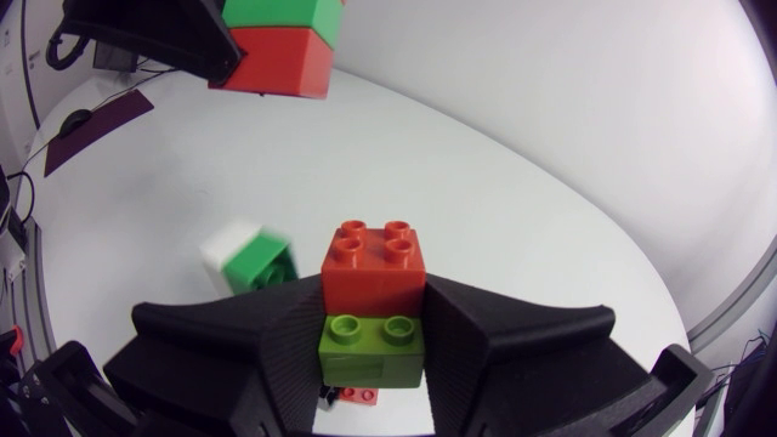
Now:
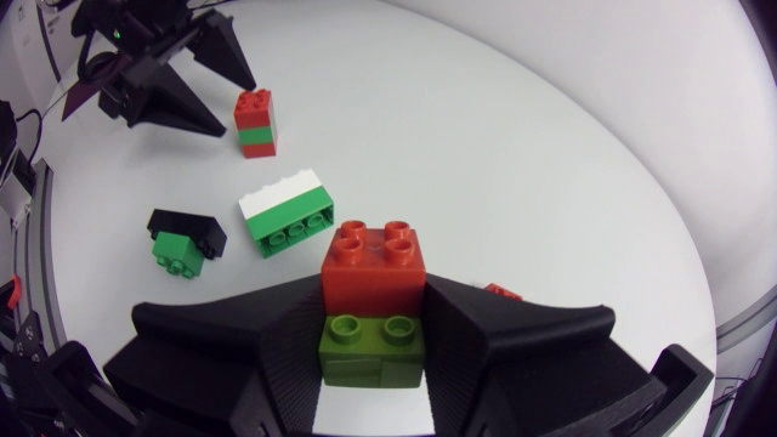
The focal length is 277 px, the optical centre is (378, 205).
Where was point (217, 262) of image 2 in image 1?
hidden
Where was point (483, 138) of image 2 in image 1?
[420, 209]
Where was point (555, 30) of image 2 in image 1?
[496, 87]
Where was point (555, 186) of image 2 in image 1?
[488, 244]
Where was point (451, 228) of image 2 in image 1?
hidden
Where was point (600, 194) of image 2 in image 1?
[537, 243]
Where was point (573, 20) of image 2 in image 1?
[513, 74]
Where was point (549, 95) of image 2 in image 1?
[490, 151]
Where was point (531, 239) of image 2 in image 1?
hidden
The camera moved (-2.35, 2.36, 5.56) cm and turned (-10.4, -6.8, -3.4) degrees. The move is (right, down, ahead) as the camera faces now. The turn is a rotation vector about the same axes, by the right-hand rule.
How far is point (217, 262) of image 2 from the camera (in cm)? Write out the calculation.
Same point in image 1: hidden, so can't triangulate
Depth ~ 18.9 cm
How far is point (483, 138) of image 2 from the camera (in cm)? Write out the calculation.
Same point in image 1: (420, 209)
Lens distortion: too large to triangulate
Depth ~ 31.7 cm
